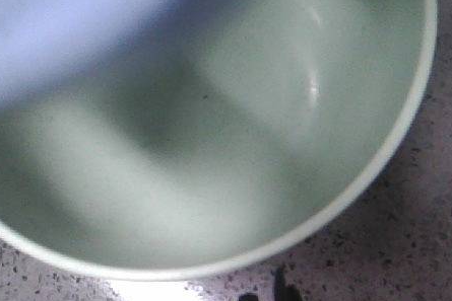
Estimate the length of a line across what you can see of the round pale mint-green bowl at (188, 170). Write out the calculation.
Actual size ≈ 10.7 cm
Edges: (8, 242), (435, 26)
Size in pixels = √((435 − 8)² + (242 − 26)²) = 479 px
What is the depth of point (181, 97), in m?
0.174
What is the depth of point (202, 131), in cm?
17.2
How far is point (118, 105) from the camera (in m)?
0.169
